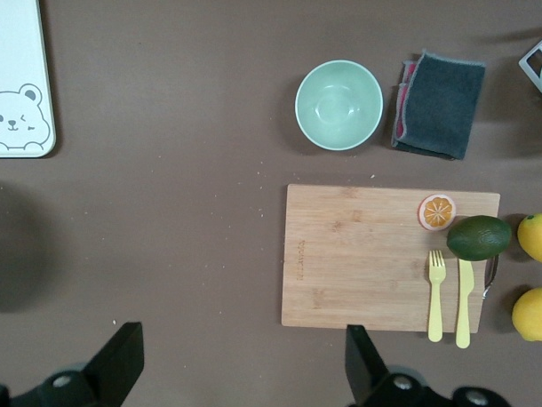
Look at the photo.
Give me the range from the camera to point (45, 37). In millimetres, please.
515 millimetres, roughly.
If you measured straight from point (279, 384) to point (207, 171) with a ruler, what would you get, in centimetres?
Estimated: 39.4 centimetres.
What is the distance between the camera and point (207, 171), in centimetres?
It's roughly 54.1 centimetres from the lens.
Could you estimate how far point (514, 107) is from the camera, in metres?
0.510 metres, roughly.
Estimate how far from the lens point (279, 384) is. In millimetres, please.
Looks like 603 millimetres.
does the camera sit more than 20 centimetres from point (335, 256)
Yes.
